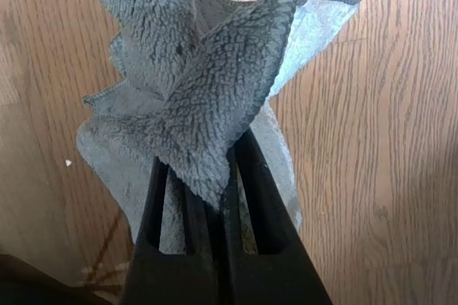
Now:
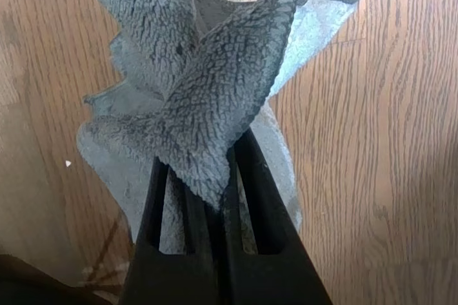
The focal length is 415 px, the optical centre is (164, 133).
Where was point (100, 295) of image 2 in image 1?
[100, 295]
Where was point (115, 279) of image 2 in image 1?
[115, 279]
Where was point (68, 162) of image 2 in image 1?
[68, 162]
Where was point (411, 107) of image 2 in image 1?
[412, 107]
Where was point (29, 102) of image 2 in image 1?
[29, 101]
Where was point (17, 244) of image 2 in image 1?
[17, 244]
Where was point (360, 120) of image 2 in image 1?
[360, 120]
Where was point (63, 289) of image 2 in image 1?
[63, 289]
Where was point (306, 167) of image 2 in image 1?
[306, 167]
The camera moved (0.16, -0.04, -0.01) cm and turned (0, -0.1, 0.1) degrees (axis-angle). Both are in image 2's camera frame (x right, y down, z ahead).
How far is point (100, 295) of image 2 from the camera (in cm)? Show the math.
Same point in image 1: (100, 295)
Lens distortion: small
Without the rotation = (100, 295) rotated by (0, 0.1, -0.1) degrees = (101, 295)
Parallax in x = 101 - 100 = 1 px, too small to triangulate
Estimated depth: about 56.5 cm
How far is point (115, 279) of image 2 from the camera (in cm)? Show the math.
Same point in image 1: (115, 279)
Lens distortion: small
Without the rotation = (115, 279) rotated by (0, 0.1, -0.1) degrees = (116, 279)
Parallax in x = 116 - 115 = 1 px, too small to triangulate
Estimated depth: about 55.8 cm
